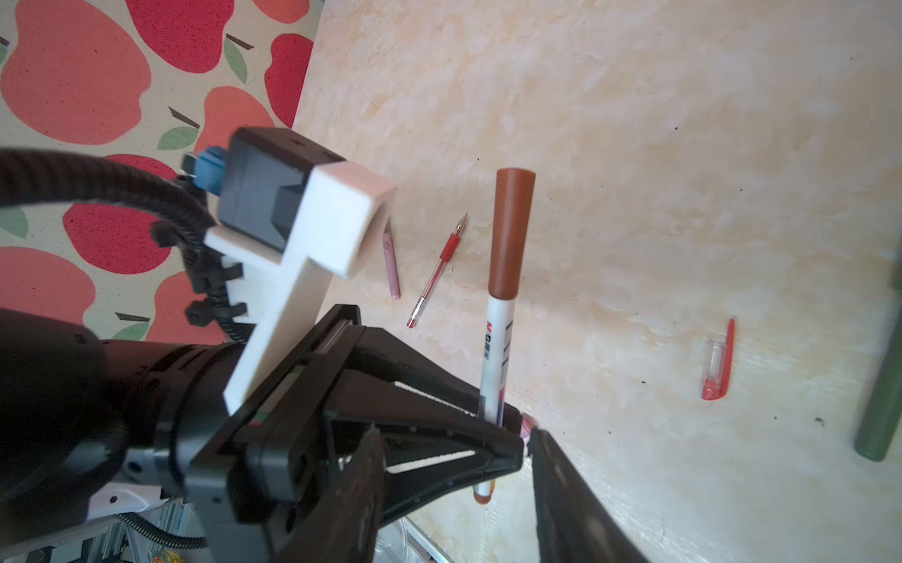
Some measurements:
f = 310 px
1. Which wording, closer to or farther from, turns 'the red pen at [458, 229] is ___ the lens than the brown cap at [515, 182]' into an incorrect statement?
A. farther from
B. closer to
B.
2. If the camera's view of one object were obstructed by the other after lining them up, which would be getting obstructed, the lilac-pink pen at [390, 245] or the brown cap at [515, 182]?
A. the brown cap
B. the lilac-pink pen
B.
